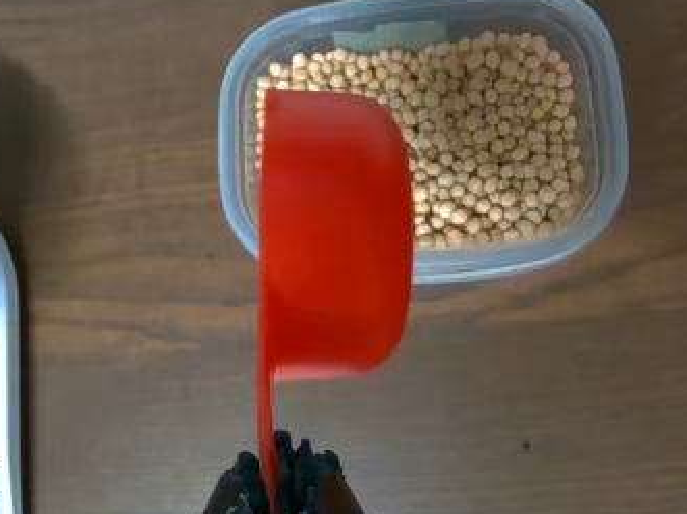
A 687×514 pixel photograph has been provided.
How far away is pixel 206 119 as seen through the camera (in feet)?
1.20

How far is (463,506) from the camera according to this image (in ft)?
1.05

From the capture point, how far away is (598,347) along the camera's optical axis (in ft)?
1.07

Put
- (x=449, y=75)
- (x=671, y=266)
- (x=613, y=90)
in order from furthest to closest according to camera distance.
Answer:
(x=671, y=266)
(x=449, y=75)
(x=613, y=90)

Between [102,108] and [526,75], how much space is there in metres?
0.23

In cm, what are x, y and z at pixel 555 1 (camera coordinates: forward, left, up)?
(28.2, -8.3, 10.2)

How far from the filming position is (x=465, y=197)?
0.936 ft

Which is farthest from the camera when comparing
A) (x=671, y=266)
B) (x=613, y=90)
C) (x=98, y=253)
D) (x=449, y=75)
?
(x=98, y=253)

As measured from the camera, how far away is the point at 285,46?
296 mm

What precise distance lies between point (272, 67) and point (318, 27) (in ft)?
0.09

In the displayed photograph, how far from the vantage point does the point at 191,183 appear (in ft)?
1.18

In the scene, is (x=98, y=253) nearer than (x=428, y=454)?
No

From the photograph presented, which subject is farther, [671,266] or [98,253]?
[98,253]

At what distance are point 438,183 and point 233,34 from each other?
0.16 m

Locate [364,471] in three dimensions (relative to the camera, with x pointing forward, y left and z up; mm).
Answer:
(326, -9, -104)

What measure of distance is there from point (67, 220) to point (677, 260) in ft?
1.02

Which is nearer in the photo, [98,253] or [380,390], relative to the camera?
[380,390]

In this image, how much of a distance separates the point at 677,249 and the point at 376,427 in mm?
162

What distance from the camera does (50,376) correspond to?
0.35 metres

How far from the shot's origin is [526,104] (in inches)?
11.89

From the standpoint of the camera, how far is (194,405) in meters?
0.34

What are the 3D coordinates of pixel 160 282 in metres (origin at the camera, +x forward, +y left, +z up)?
(0.352, 0.098, -0.014)

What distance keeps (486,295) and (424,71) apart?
4.32 inches
